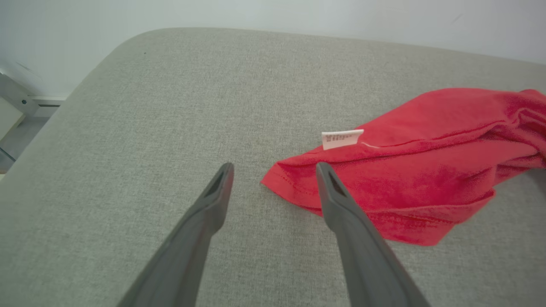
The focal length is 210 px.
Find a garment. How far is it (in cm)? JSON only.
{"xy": [459, 139], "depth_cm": 14.7}
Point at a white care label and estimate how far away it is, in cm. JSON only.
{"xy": [338, 139], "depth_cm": 15.0}
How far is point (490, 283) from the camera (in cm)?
12.3
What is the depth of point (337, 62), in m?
0.254
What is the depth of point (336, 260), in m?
0.133
